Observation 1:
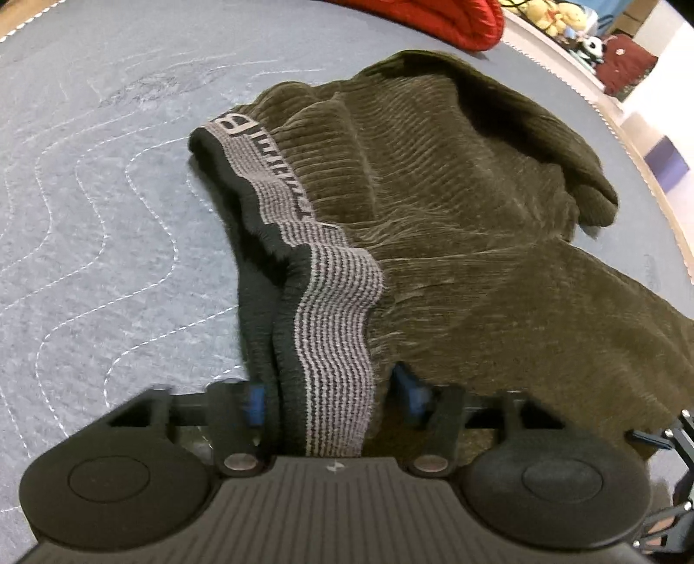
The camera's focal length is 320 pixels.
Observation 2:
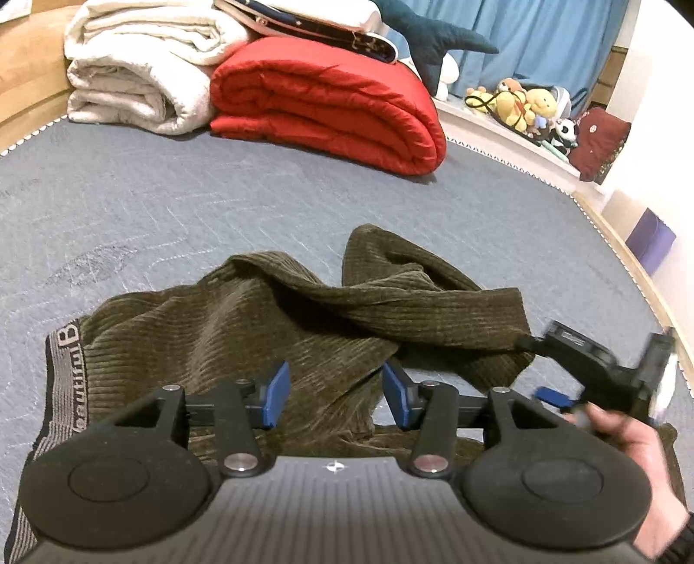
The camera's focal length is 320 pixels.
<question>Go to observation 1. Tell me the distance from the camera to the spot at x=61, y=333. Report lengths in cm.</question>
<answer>13.4 centimeters</answer>
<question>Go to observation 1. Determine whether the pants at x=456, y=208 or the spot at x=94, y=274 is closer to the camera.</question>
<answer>the spot at x=94, y=274</answer>
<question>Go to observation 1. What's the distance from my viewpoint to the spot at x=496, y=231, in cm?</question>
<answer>22.1 centimeters</answer>
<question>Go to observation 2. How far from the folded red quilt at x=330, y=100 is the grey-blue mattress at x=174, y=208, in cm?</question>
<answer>40.1 centimeters</answer>
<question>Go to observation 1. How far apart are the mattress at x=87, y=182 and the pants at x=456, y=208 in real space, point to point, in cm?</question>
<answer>28.1 centimeters</answer>
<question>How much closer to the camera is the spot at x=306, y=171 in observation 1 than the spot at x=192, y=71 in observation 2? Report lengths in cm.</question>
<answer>40.8 centimeters</answer>
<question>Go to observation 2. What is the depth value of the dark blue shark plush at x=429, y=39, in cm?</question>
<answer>63.3 centimeters</answer>
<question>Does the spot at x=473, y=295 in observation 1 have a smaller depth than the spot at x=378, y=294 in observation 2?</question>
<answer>yes</answer>
